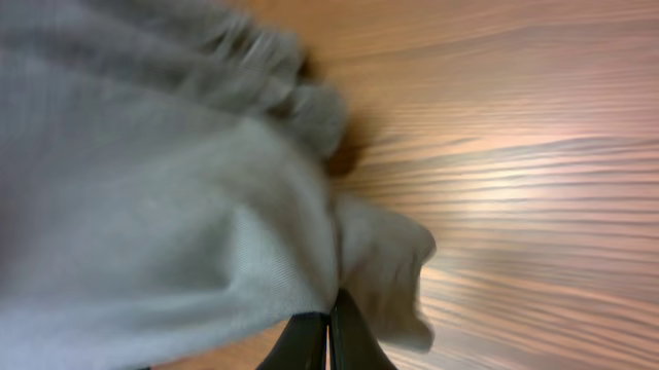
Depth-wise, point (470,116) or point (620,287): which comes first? Looks like point (620,287).
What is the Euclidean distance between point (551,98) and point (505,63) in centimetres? Around 5.0 cm.
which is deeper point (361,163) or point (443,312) Probably point (361,163).
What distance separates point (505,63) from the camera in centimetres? That's 29.7 cm.
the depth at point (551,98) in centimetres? I'd estimate 27.8 cm.
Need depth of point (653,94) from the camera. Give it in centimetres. About 24.9 cm from the camera.
